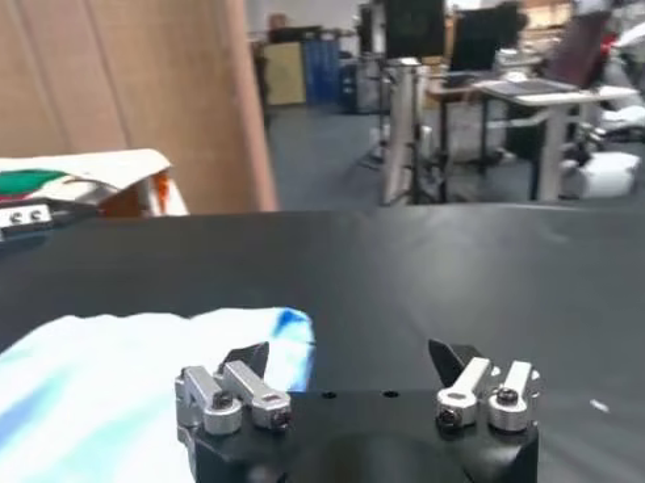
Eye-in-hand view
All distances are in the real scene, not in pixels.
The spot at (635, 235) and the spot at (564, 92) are 1169 mm apart.
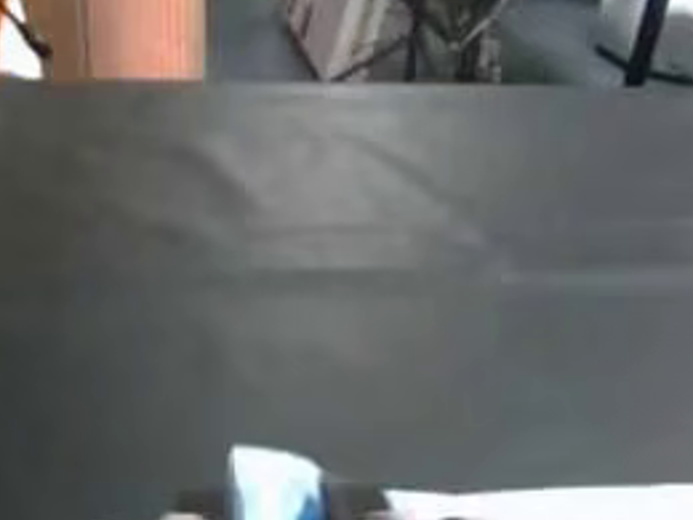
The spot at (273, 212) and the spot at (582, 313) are 133 mm apart.
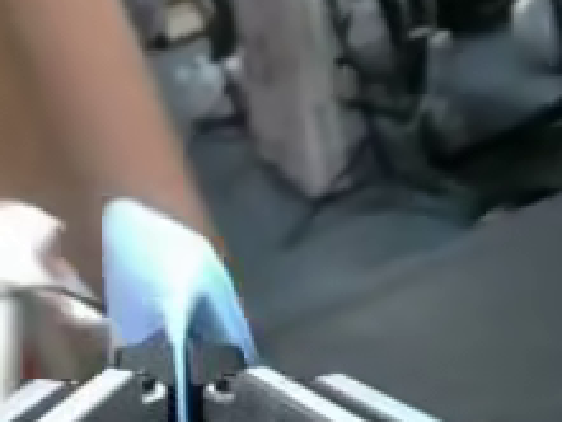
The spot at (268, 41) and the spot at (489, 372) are 2423 mm apart.
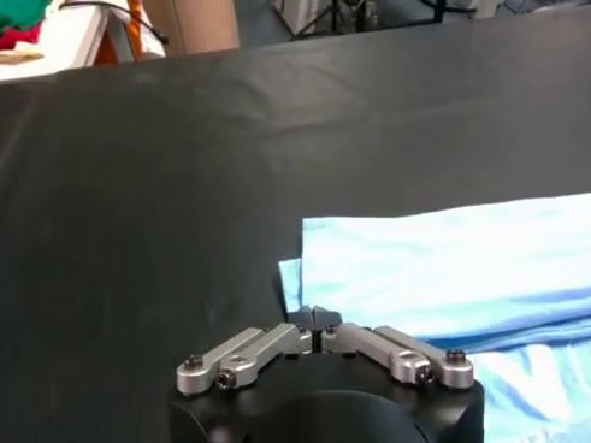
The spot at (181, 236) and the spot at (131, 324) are 74 mm apart.
